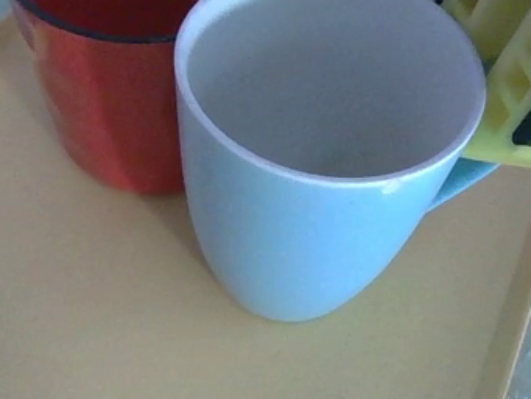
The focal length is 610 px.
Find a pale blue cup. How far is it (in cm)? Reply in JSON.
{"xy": [330, 88], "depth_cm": 20.4}
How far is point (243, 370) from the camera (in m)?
0.228
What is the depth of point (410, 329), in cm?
24.2
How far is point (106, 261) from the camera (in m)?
0.244
